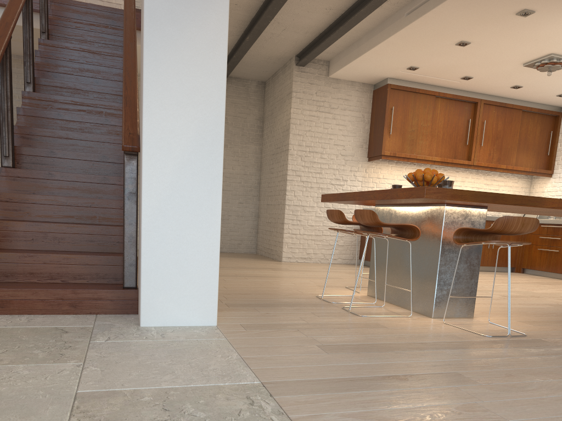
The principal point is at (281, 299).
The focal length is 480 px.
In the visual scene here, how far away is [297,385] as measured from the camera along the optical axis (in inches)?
76.6

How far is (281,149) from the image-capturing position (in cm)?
752

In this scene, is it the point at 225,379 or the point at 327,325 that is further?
the point at 327,325

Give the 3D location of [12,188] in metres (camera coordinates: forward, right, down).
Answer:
(3.62, -2.03, -0.84)

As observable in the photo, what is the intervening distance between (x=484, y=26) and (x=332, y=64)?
2.50 metres

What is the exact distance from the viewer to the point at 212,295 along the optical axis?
2.86 metres

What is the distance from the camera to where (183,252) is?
2766mm

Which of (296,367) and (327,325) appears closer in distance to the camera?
(296,367)

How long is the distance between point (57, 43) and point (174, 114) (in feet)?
12.1

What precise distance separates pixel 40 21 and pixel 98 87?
1.10 m

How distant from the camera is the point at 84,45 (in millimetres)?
5546

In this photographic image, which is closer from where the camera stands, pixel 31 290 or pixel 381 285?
pixel 31 290

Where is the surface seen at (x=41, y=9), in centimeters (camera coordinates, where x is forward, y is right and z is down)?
(513, -256, -312)

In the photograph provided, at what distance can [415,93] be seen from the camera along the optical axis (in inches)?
284

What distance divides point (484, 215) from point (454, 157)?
4.61 metres

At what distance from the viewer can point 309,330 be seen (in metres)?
2.92

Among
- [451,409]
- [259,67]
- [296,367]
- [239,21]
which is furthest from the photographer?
[259,67]

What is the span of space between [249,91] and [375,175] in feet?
8.96

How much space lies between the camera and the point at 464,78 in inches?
270

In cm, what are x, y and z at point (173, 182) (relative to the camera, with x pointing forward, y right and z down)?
(268, -60, -66)

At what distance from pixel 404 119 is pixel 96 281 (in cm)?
571

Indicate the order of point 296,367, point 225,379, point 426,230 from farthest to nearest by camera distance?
1. point 426,230
2. point 296,367
3. point 225,379

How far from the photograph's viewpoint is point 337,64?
6905 millimetres
